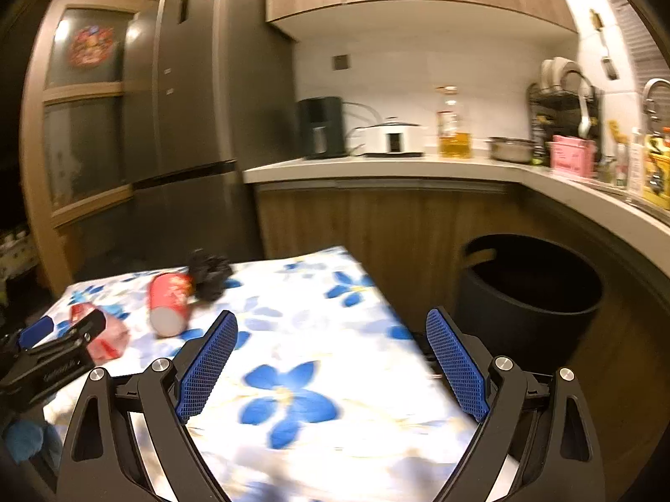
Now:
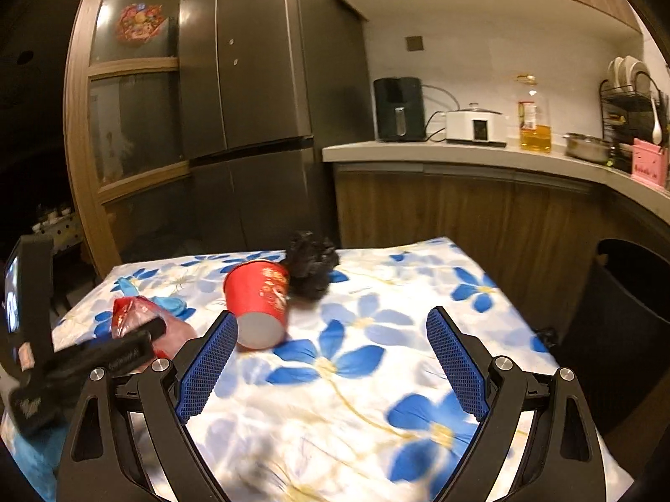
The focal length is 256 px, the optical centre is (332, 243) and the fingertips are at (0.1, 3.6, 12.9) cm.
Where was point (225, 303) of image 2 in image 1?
[147, 306]
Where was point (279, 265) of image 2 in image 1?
[185, 275]
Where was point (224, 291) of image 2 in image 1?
[148, 298]
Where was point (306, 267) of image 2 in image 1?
[198, 275]
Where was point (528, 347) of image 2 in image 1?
[385, 335]
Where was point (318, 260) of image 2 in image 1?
[212, 270]
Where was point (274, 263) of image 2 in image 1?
[180, 273]
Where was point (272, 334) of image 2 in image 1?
[176, 325]
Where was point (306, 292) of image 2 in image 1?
[204, 295]
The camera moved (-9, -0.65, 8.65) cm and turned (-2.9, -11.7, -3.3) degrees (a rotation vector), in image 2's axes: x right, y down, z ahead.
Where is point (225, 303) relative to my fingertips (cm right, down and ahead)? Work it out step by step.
Match in image 1: (147, 306)
Lens distortion: too large to triangulate
Depth by eye ≈ 30.8 cm
Right of the camera ≈ -14.1 cm
Down from the camera ≈ 7.8 cm
From the fingertips = (right, down, depth) - fingertips = (-14.1, 7.8, 30.8) - (0.1, 3.6, 12.9) = (-14.2, 4.2, 17.9) cm
Between the fingers? no
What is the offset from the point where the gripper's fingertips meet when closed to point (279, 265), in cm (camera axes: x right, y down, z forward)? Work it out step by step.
Match in image 1: (185, 275)
Lens distortion: too large to triangulate
Depth by eye ≈ 28.8 cm
Right of the camera = (x - centre x) × depth / focal length = (279 - 332) × 28.8 / 256 = -6.0 cm
Down from the camera = (y - centre y) × depth / focal length = (265 - 243) × 28.8 / 256 = 2.5 cm
From the fingertips = (right, down, depth) - fingertips = (-6.0, 2.5, 28.8) - (0.1, 3.6, 12.9) = (-6.1, -1.1, 15.9) cm
Between the fingers? no
